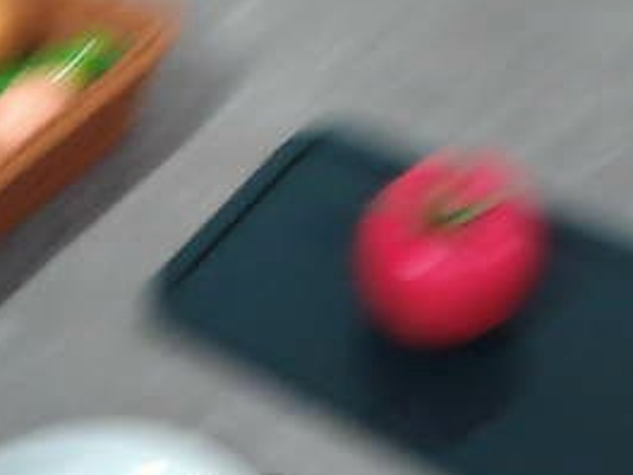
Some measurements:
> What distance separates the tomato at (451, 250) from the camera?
Somewhere near 18.3 inches.
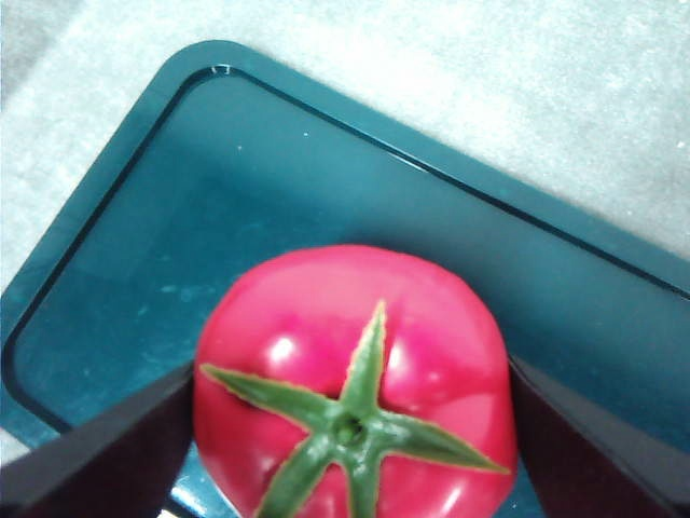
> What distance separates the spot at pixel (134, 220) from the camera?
Somewhere near 7.1 inches.
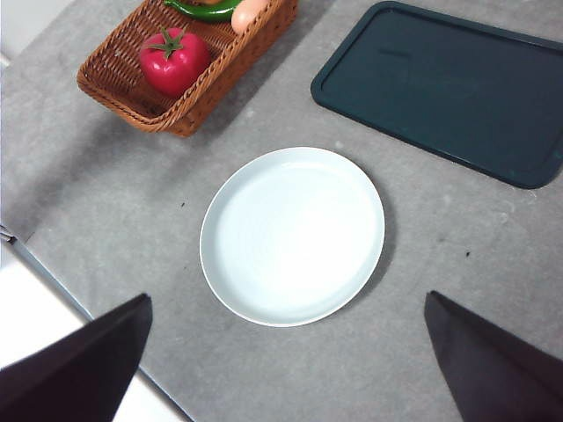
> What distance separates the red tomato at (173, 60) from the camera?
Somewhere near 18.1 inches.
